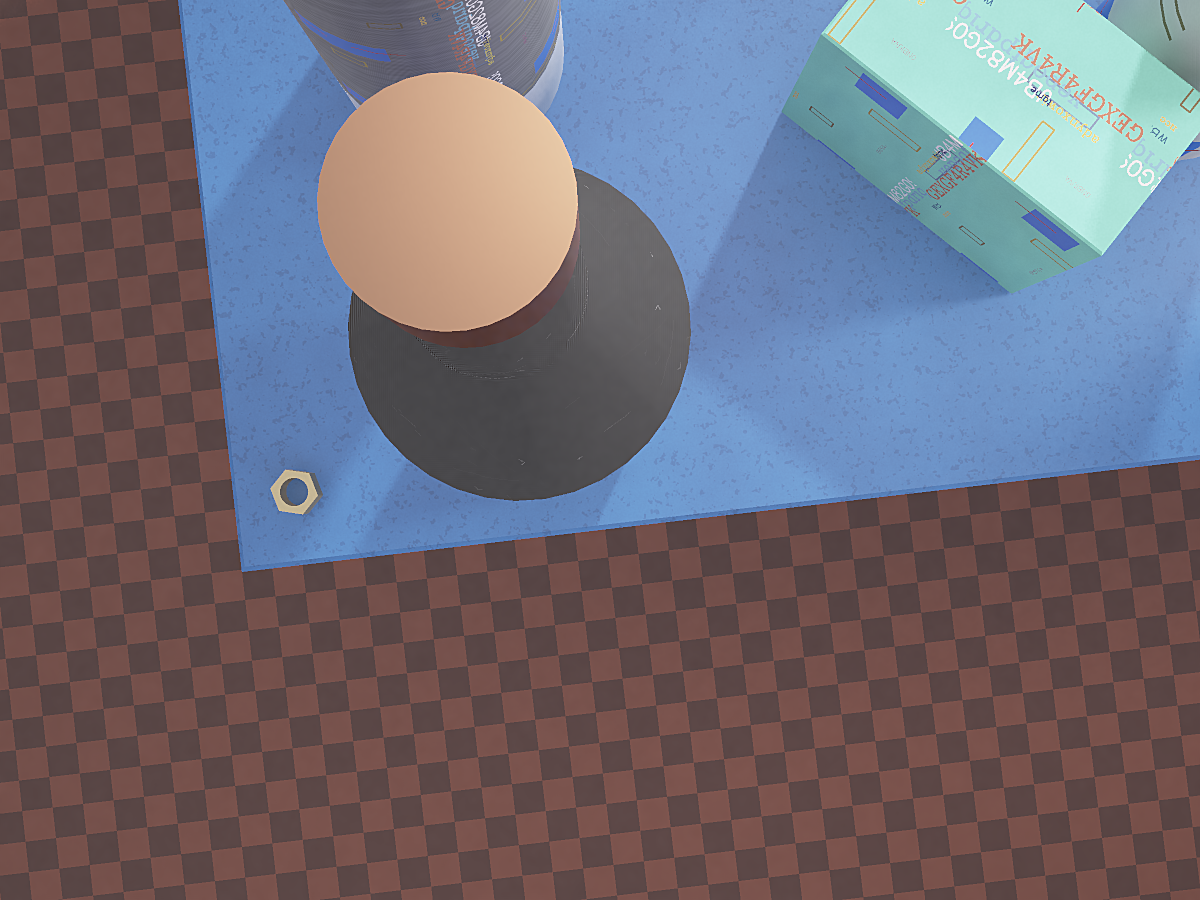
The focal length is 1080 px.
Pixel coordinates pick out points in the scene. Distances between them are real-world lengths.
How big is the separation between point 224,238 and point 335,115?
0.214 ft

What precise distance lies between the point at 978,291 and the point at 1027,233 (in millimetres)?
56

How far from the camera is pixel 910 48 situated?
35.0 cm

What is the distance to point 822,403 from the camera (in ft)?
1.396

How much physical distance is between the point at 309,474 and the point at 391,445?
0.033 metres

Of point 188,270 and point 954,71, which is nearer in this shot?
point 954,71

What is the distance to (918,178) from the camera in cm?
39.3

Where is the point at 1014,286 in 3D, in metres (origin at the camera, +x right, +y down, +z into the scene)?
(0.160, -0.063, 0.417)

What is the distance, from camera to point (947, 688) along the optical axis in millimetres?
1235

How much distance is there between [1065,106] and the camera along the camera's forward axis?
1.146 ft

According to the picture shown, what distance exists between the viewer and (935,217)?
0.413 m

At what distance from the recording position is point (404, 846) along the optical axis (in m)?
1.231

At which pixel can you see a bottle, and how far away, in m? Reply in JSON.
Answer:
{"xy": [480, 268], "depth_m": 0.124}

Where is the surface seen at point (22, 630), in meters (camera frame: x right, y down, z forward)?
(-0.659, 0.206, 1.234)

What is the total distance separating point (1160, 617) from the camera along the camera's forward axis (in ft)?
4.058

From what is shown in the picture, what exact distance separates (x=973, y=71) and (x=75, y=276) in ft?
3.772

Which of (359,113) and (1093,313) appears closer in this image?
(359,113)

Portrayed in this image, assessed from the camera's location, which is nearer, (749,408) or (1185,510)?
(749,408)
